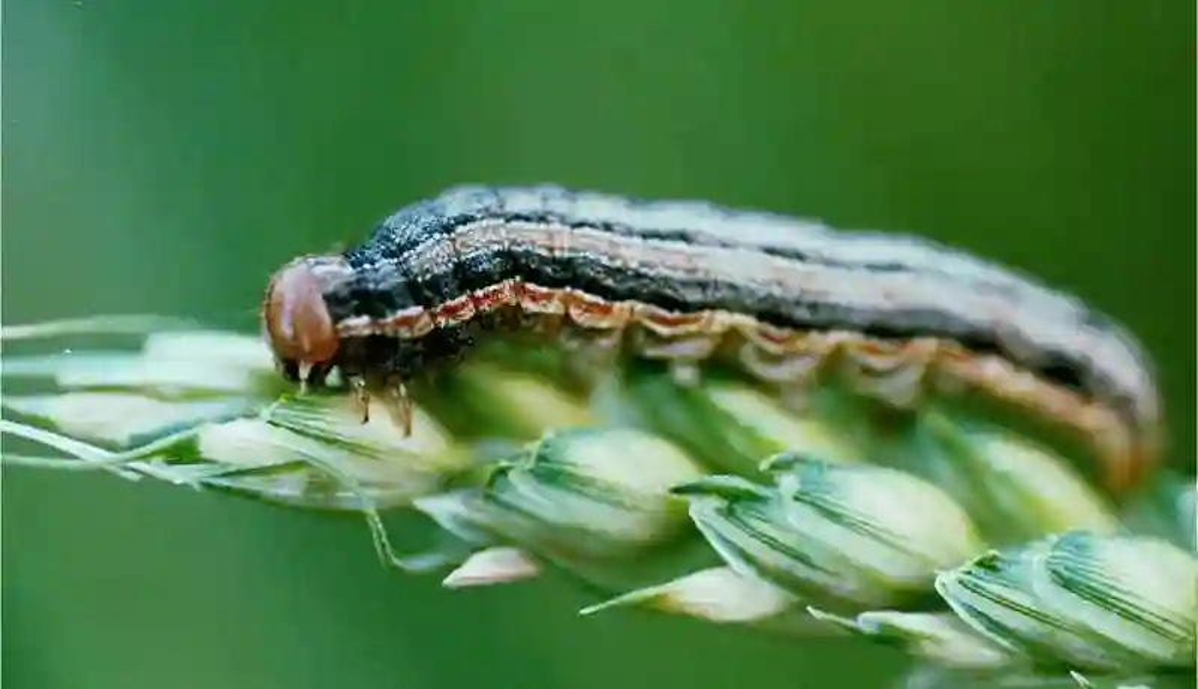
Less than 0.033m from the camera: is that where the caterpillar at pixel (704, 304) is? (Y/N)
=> N.
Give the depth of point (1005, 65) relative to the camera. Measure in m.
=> 0.082m.
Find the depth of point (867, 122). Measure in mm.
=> 82mm.
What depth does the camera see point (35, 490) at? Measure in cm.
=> 6.5cm.
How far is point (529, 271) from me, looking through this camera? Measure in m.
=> 0.067m.
